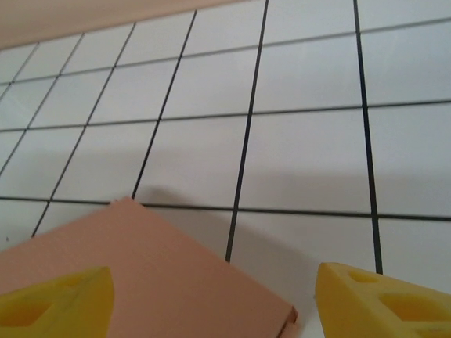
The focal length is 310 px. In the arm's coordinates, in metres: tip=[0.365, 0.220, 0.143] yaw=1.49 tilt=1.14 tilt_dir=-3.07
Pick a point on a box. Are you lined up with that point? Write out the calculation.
Box: pixel (183, 300)
Going straight down, the gripper lands at: (261, 325)
Offset right in the image ≈ -0.038 m
Offset up in the image ≈ 0.014 m
Image right, in the arm's axes = (cos(yaw), sin(yaw)) = (cos(1.49), sin(1.49)) = (0.081, 0.997)
Image up, in the arm's axes = (-sin(yaw), cos(yaw)) = (-0.997, 0.081)
Move = offset right × image right + offset up × image up = -0.038 × (0.081, 0.997) + 0.014 × (-0.997, 0.081) = (-0.017, -0.037) m
Goal = tip + move = (0.365, 0.220) + (-0.017, -0.037) = (0.348, 0.183) m
Distance to move = √((-0.017)² + (-0.037)²) = 0.041 m
Lined up (within 0.02 m)? 0.041 ≥ 0.02, so no
